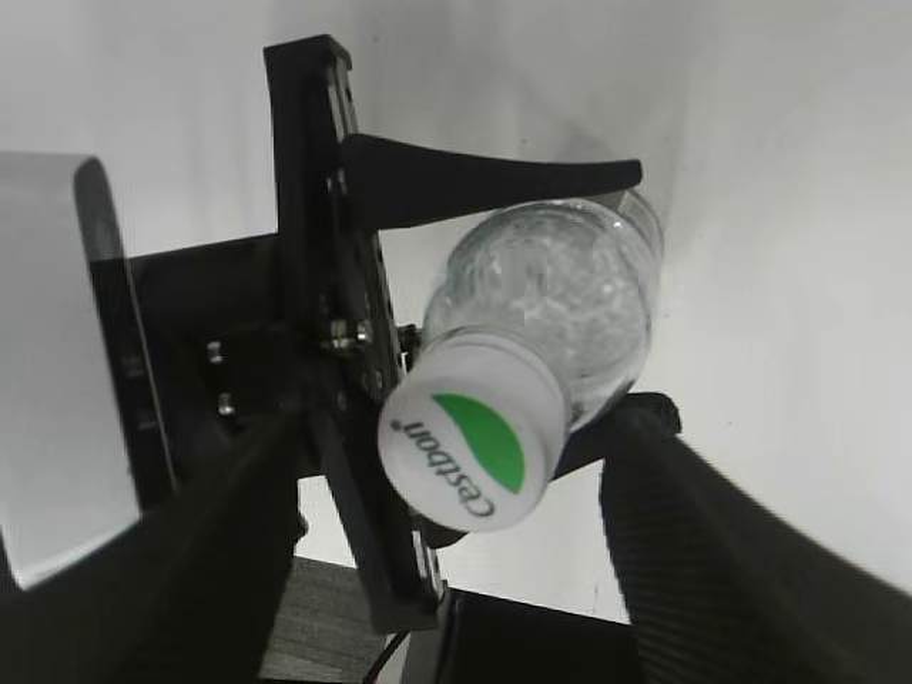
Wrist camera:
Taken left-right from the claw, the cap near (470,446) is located 0.3 centimetres right.
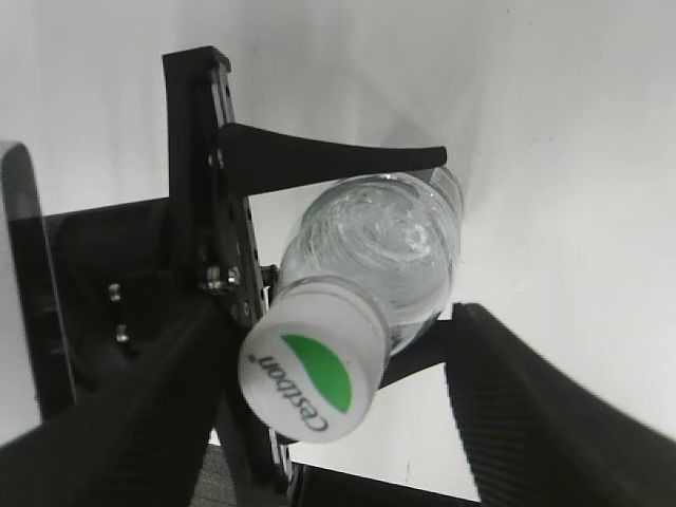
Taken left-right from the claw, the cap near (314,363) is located 0.5 centimetres left.
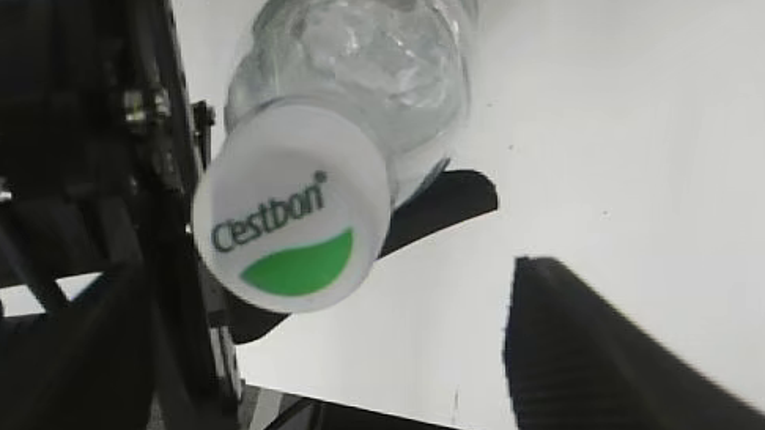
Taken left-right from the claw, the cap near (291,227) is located 0.6 centimetres left.
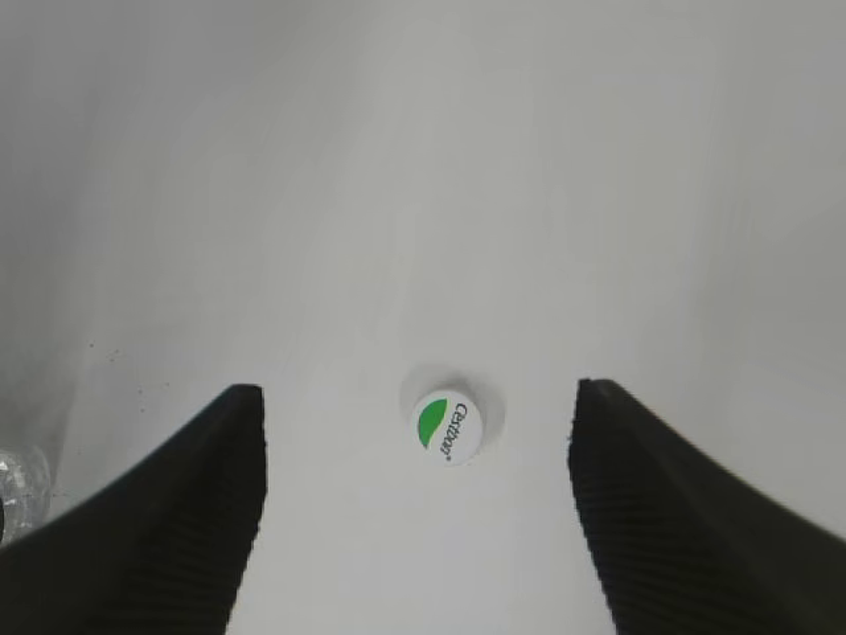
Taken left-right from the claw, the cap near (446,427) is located 1.2 centimetres right.
